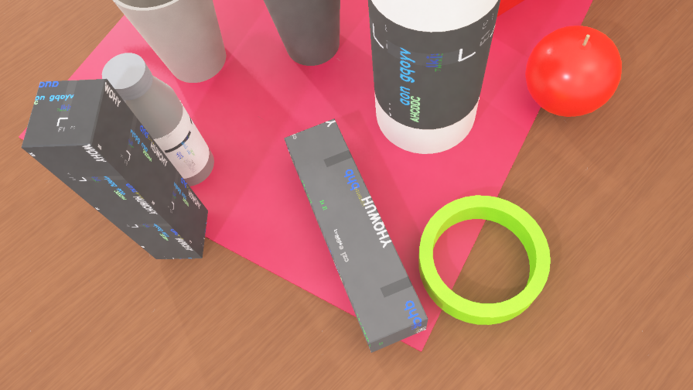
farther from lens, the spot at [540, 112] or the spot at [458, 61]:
spot at [540, 112]
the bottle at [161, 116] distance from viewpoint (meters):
0.41
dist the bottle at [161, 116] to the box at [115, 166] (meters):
0.09
